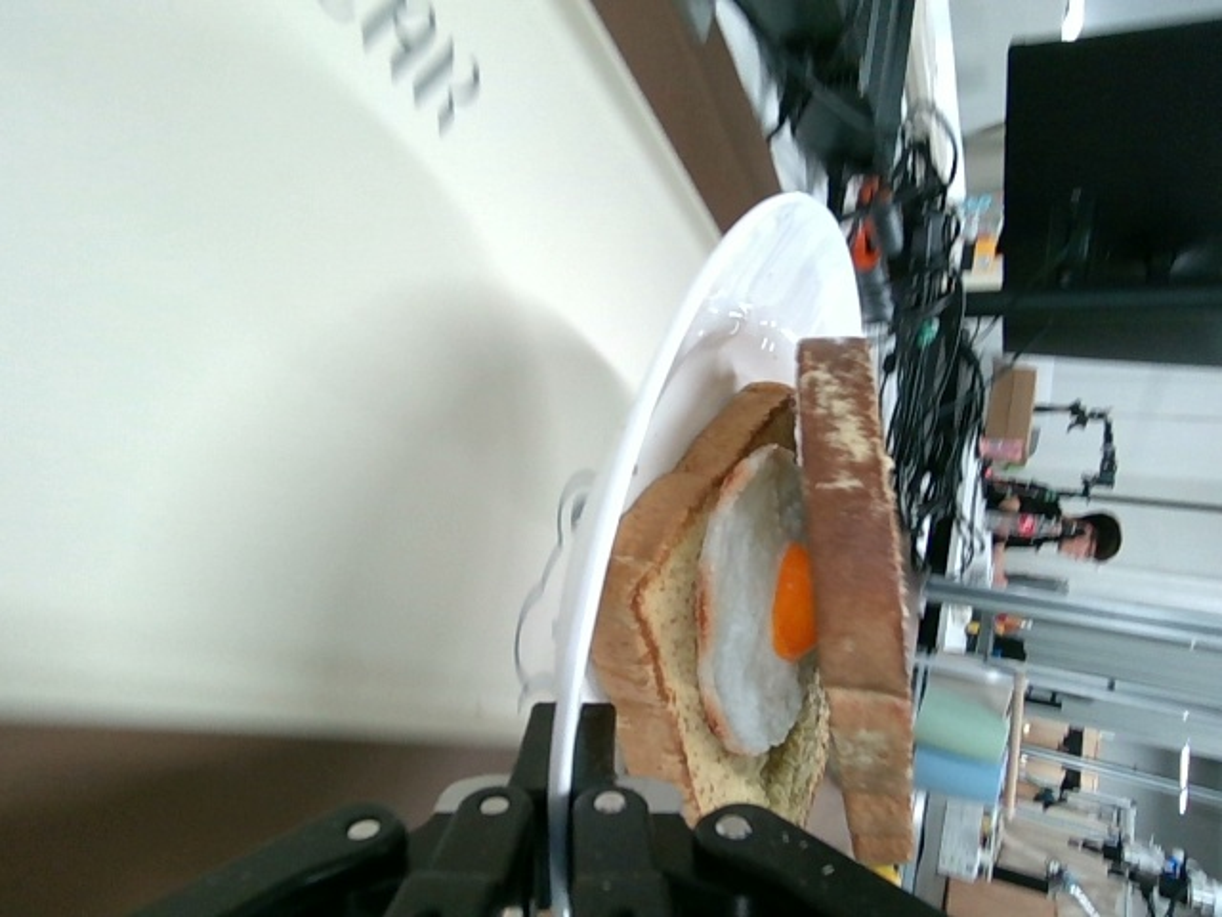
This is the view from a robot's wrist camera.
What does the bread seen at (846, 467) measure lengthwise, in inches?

Somewhere around 5.0 inches.

